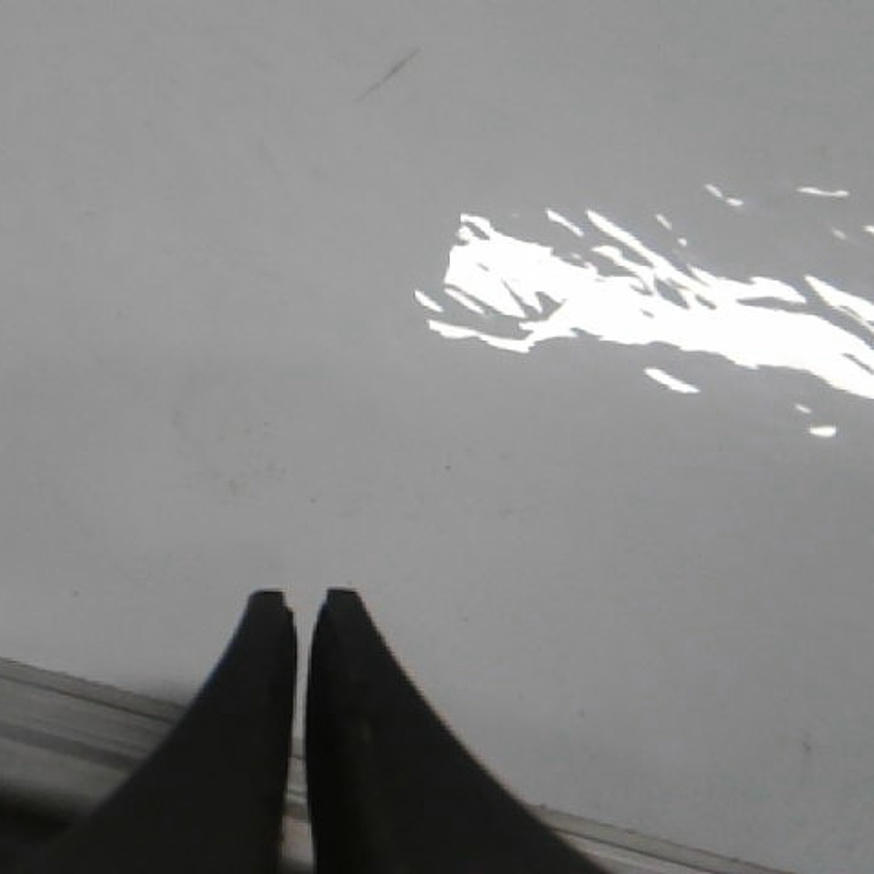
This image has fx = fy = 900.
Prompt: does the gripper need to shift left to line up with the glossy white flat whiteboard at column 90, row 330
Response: yes

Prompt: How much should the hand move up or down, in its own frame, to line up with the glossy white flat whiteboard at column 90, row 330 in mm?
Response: 22 up

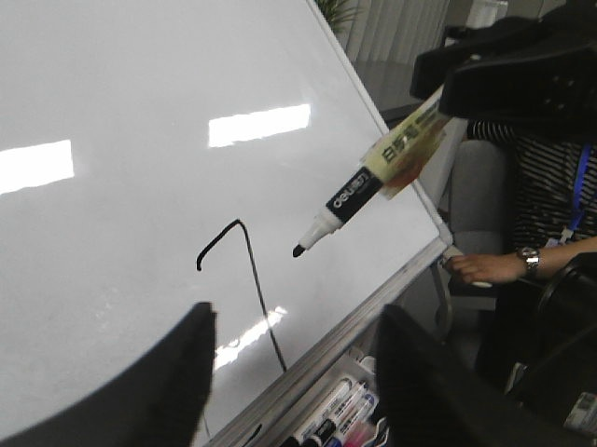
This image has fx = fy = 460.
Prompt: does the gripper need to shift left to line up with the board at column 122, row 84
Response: yes

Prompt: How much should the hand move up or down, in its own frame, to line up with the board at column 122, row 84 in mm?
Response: 36 up

